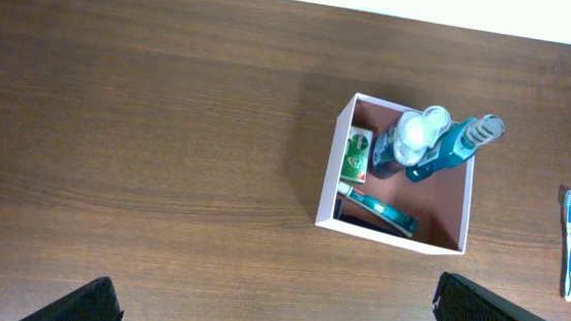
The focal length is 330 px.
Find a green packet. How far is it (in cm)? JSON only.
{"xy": [359, 141], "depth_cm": 53.5}
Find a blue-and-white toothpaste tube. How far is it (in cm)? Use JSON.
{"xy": [405, 223], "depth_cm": 53.5}
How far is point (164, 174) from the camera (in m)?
0.515
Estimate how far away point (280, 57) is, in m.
0.587
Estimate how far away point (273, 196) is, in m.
0.528
